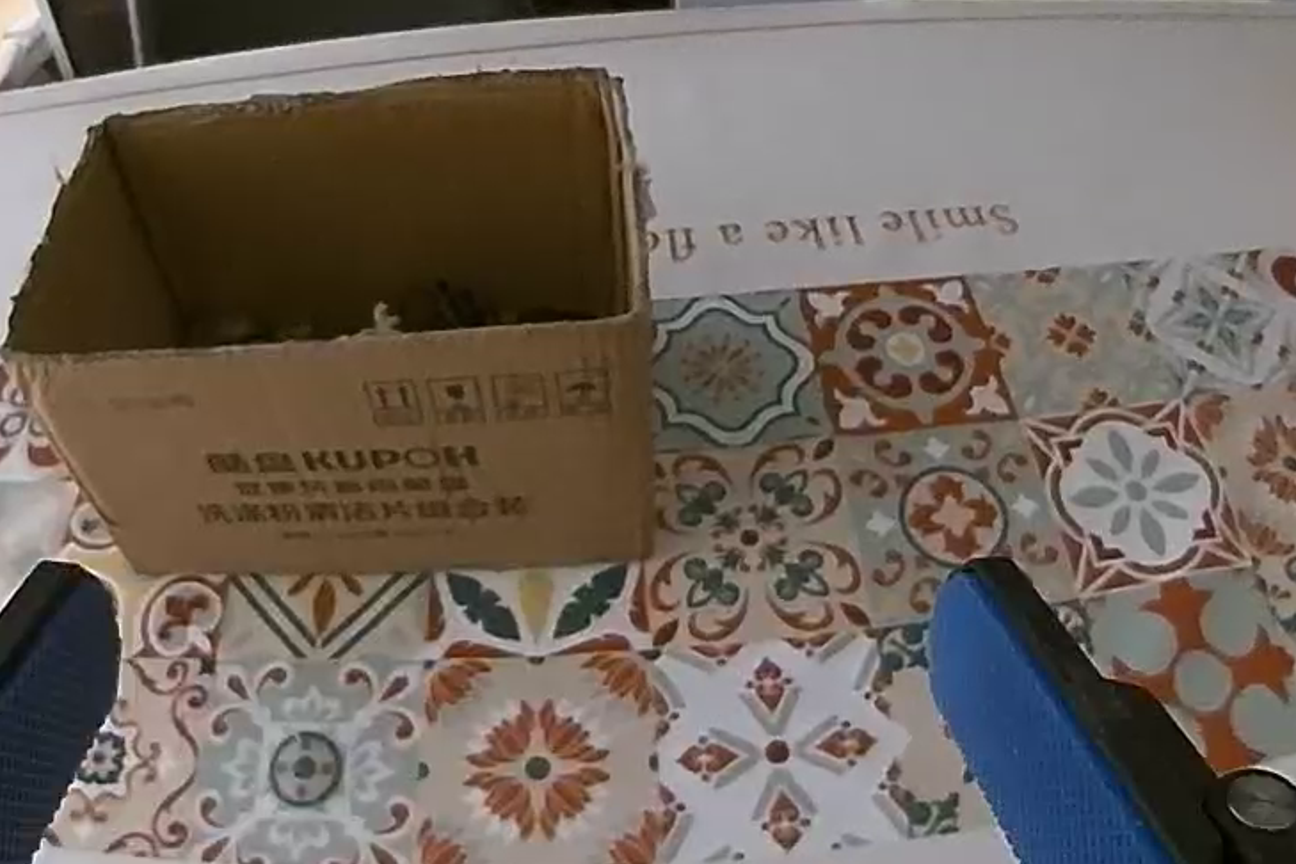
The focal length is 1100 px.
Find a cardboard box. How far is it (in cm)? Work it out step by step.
Pixel: (216, 258)
Edge pixels: (321, 97), (338, 568)
Apparent size = √((338 - 321)² + (568 - 97)²) = 471 px
Physical size ≈ 20.3 cm
Depth = focal length × physical size / apparent size = 1100 × 20.3 / 471 = 47.4 cm
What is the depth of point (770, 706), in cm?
39.8
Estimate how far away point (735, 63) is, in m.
0.728
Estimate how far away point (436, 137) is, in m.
0.477
